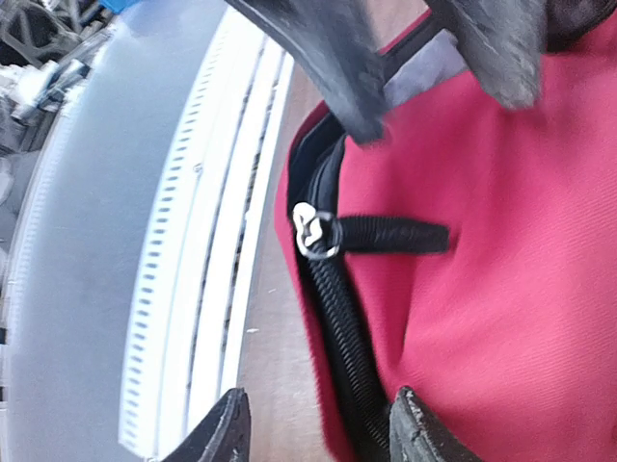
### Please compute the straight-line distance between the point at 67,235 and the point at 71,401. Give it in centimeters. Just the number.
21.6

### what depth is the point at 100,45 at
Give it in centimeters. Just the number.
55.3

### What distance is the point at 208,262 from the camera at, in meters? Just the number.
0.258

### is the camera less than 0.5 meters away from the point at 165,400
yes

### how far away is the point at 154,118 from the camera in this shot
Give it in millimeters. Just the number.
348

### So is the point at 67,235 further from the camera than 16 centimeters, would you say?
yes

